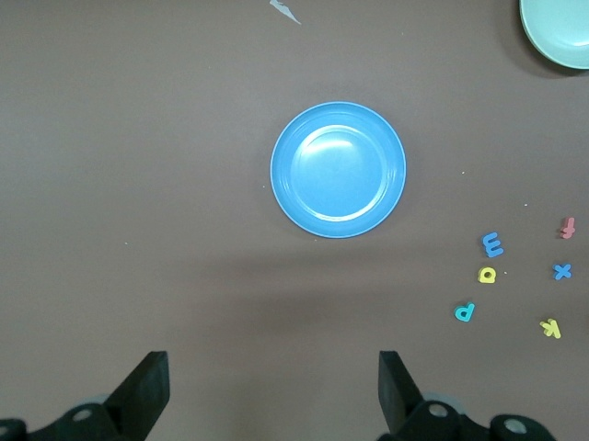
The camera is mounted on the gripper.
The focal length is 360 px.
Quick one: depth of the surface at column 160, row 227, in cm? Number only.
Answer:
56.2
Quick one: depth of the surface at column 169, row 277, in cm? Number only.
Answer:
57.4
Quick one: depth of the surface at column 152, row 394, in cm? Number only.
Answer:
13.3
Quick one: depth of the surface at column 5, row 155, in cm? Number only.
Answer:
55.0
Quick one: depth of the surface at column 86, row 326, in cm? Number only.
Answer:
59.0
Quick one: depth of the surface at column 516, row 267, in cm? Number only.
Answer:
55.9
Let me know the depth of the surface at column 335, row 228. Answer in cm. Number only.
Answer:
54.2
